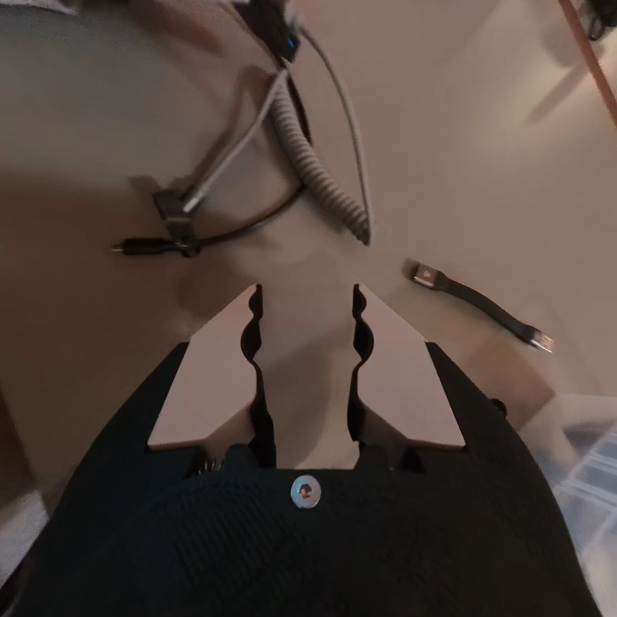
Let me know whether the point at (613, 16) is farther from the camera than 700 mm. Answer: no
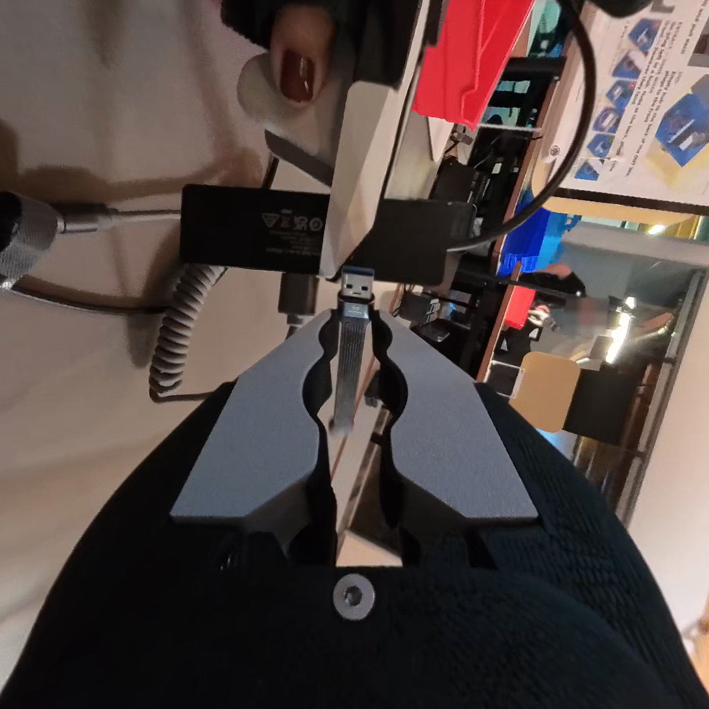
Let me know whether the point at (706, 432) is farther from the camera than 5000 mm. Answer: no
